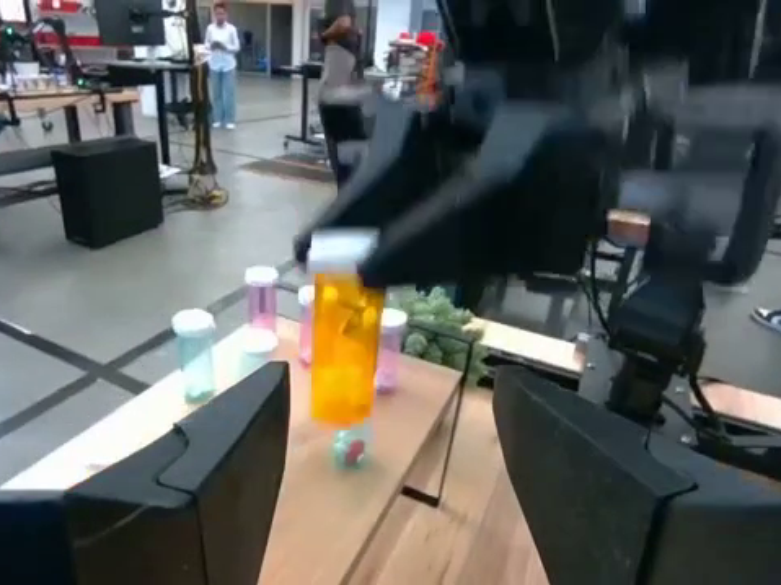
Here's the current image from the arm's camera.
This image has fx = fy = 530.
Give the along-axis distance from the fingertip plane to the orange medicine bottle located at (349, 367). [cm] 4.8
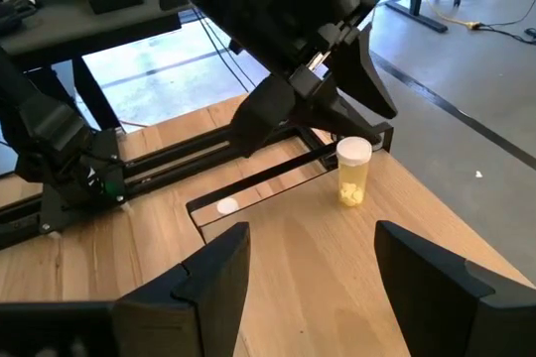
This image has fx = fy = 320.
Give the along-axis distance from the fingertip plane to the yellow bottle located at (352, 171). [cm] 13.6
